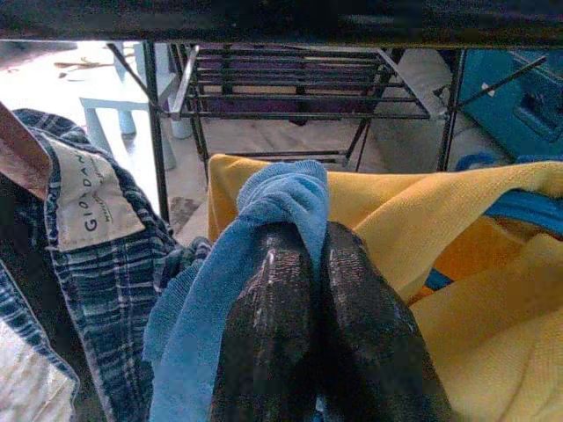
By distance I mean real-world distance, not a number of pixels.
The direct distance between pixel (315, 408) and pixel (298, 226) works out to 3.6 cm.
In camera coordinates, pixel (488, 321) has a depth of 11.5 cm.
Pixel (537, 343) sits 10.1 cm from the camera.
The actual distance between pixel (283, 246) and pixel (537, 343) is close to 8.4 cm.
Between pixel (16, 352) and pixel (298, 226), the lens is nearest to pixel (298, 226).
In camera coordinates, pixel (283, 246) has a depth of 7.2 cm.
